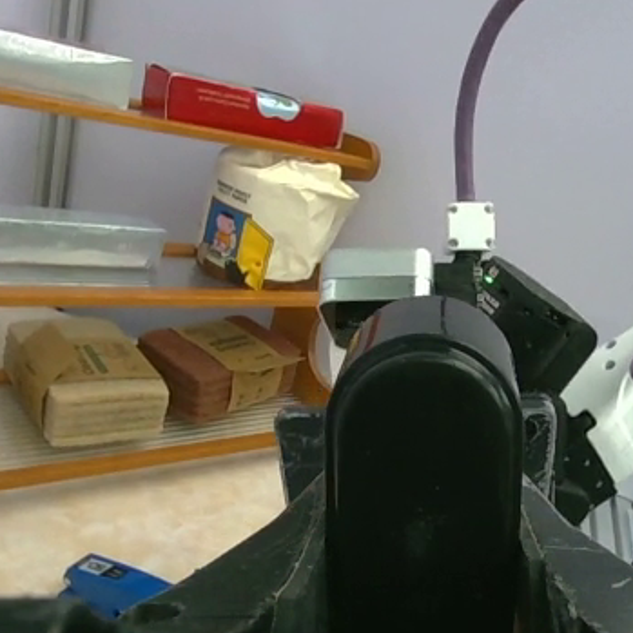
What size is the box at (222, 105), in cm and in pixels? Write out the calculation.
Actual span ~ 19.2 cm
Opposite edges: (145, 88), (341, 133)
Apparent span = sqrt((341 - 145)**2 + (133 - 88)**2) = 201 px
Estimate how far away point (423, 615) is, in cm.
10.4
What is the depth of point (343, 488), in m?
0.100
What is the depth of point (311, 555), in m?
0.097
